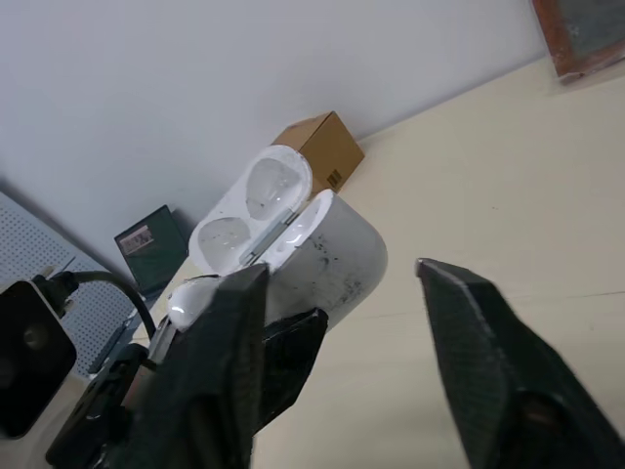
The depth of the point at (31, 312) is 15.2cm.
Between the point at (291, 352) and the point at (488, 59), the greater distance from the camera belongs to the point at (488, 59).
By my estimate, the case at (338, 257) is 11.1cm from the camera.
